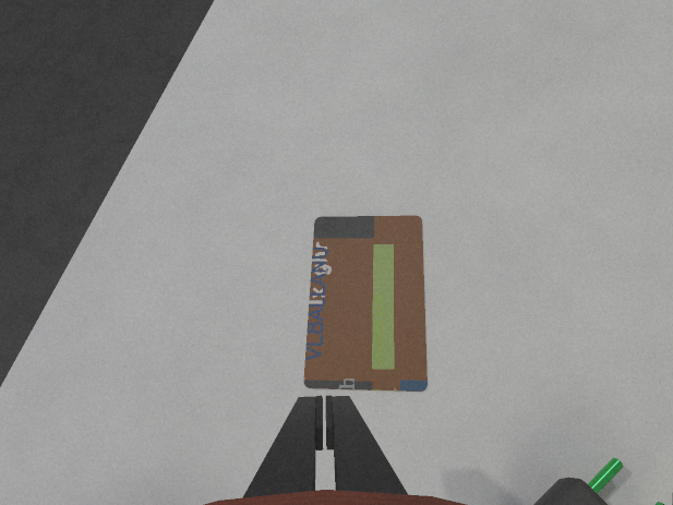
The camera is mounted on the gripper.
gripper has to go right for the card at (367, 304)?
Yes
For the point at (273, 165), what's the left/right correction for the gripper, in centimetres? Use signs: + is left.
2.7
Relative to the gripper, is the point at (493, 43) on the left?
No
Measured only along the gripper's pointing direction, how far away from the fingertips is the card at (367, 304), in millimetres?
101
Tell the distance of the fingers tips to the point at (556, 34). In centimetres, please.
26.6
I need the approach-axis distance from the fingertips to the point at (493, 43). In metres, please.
0.176
